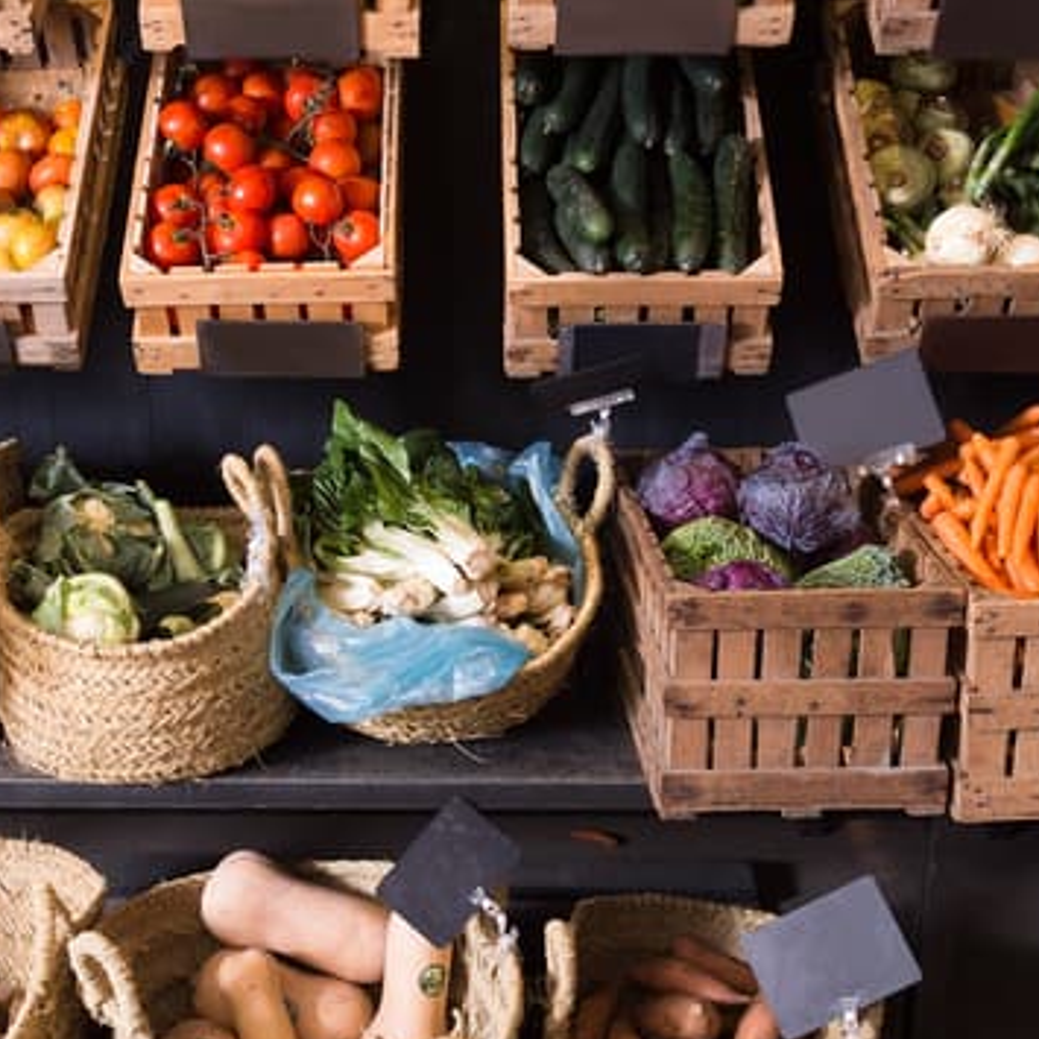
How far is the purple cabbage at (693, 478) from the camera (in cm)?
296.3
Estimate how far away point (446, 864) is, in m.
2.609
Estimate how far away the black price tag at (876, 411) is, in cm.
274.2
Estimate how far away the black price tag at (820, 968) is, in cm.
256.1
